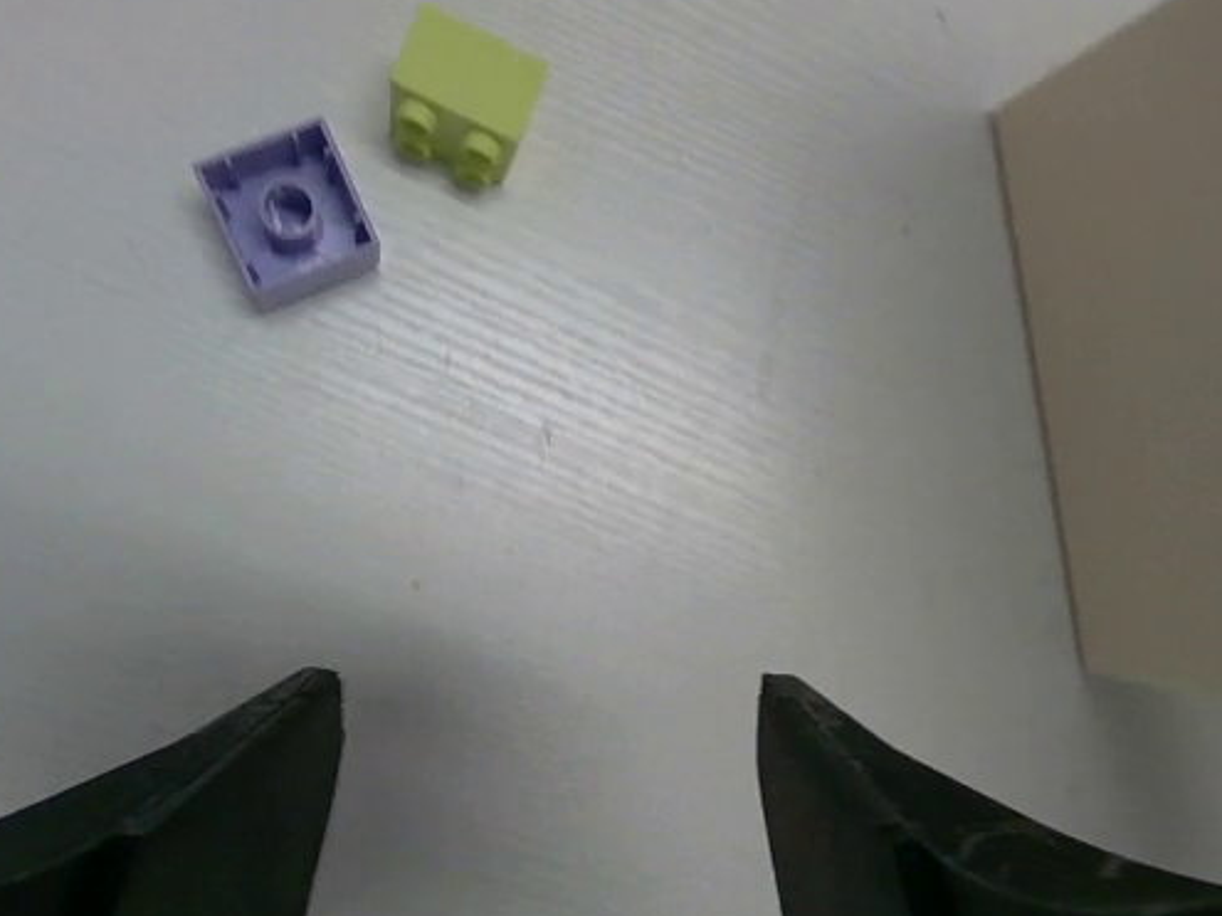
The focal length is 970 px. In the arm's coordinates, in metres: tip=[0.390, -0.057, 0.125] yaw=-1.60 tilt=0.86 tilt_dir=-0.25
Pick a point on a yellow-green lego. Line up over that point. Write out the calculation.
Yellow-green lego: pixel (462, 87)
Spot straight below the gripper: (459, 626)
Offset right in the picture ≈ -0.003 m
Offset up in the picture ≈ 0.126 m
Picture right, in the arm's axes = (cos(yaw), sin(yaw)) = (cos(-1.60), sin(-1.60)) = (-0.029, -1.000)
Picture up, in the arm's axes = (-sin(yaw), cos(yaw)) = (1.000, -0.029)
Move = offset right × picture right + offset up × picture up = -0.003 × (-0.029, -1.000) + 0.126 × (1.000, -0.029) = (0.126, -0.001) m
Goal = tip + move = (0.390, -0.057) + (0.126, -0.001) = (0.516, -0.058) m
Distance to move = √(0.126² + (-0.001)²) = 0.126 m
Lined up before the move (within 0.02 m)? 0.126 ≥ 0.02, so no
